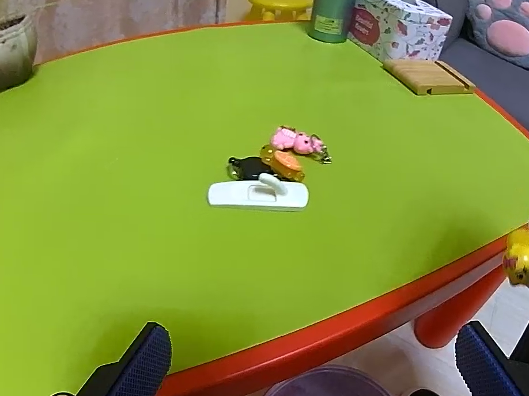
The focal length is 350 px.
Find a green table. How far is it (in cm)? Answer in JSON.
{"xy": [79, 199], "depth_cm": 23.5}
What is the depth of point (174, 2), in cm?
103.8
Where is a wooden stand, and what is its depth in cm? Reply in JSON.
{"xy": [429, 76], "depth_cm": 44.8}
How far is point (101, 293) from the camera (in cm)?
19.3
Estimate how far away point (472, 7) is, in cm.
79.5
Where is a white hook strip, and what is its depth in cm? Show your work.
Location: (259, 194)
Endpoints: (209, 189), (308, 194)
Size in pixels = sqrt((308 - 209)^2 + (194 - 189)^2) = 99 px
True size ≈ 7.5 cm
Depth = focal length * true size / size in pixels = 350 * 7.5 / 99 = 26.5 cm
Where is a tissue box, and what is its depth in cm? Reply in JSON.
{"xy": [399, 22], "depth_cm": 42.2}
